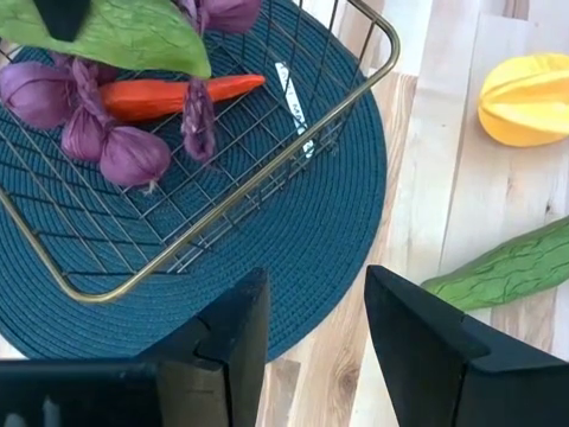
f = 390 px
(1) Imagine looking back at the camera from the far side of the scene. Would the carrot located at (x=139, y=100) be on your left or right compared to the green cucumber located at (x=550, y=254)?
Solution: Right.
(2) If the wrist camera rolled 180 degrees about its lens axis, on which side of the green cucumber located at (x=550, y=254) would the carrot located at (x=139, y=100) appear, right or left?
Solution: Right.
